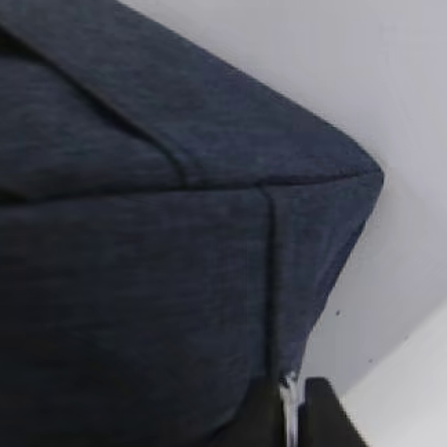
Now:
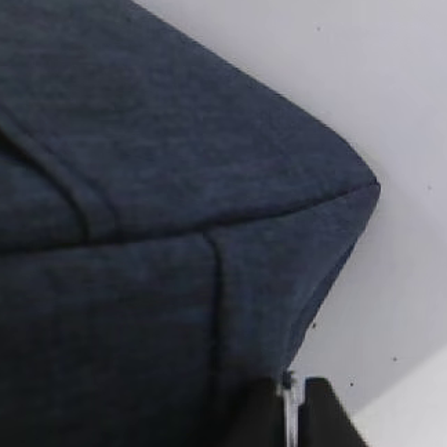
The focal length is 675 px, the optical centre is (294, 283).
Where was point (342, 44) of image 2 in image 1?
[348, 59]
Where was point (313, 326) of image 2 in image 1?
[330, 290]
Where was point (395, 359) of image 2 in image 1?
[398, 313]
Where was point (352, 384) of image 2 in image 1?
[363, 337]
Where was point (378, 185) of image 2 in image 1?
[383, 173]
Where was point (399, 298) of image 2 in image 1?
[400, 263]
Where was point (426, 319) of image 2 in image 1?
[423, 279]
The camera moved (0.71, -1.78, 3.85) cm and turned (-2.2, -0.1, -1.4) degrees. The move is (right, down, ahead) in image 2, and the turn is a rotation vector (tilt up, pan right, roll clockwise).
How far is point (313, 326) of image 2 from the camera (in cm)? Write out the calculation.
Match in image 1: (330, 290)
Lens distortion: small
Without the rotation = (330, 290) rotated by (2.2, 0.1, 1.4) degrees = (331, 265)
Disparity in y = 265 - 326 = -61 px
Pixels from centre = 265 - 283 = -18 px
Depth = (focal length * move down - pixels from centre * move ahead) / disparity = (675 * (-1.78) - (-18) * 3.85) / (-61) = (-1201.5 - (-69.3)) / (-61) = -1132.2 / (-61) = 18.6 cm
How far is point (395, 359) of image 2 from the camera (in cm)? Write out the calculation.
Match in image 1: (398, 313)
Lens distortion: small
Without the rotation = (398, 313) rotated by (2.2, 0.1, 1.4) degrees = (399, 290)
Disparity in y = 290 - 359 = -69 px
Pixels from centre = 290 - 283 = 7 px
Depth = (focal length * move down - pixels from centre * move ahead) / disparity = (675 * (-1.78) - 7 * 3.85) / (-69) = (-1201.5 - 26.95) / (-69) = -1228.45 / (-69) = 17.8 cm
